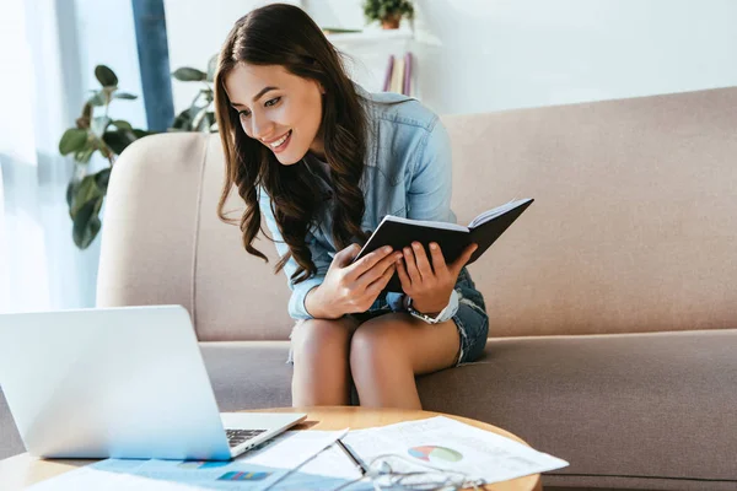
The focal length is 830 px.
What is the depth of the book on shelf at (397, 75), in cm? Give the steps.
Endpoints: (401, 57), (395, 93)
Real size: about 15.3 cm
Size in pixels = sqrt((401 - 395)^2 + (93 - 57)^2) = 36 px
Depth = focal length * real size / size in pixels = 830 * 15.3 / 36 = 352.8 cm
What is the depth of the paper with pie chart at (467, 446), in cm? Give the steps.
Endpoints: (350, 450), (568, 462)
Real size: about 23.2 cm
Size in pixels = sqrt((568 - 350)^2 + (462 - 450)^2) = 218 px
Depth = focal length * real size / size in pixels = 830 * 23.2 / 218 = 88.3 cm
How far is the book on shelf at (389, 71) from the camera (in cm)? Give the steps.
Endpoints: (392, 55), (385, 91)
Real size: about 15.7 cm
Size in pixels = sqrt((392 - 385)^2 + (91 - 55)^2) = 37 px
Depth = focal length * real size / size in pixels = 830 * 15.7 / 37 = 352.2 cm
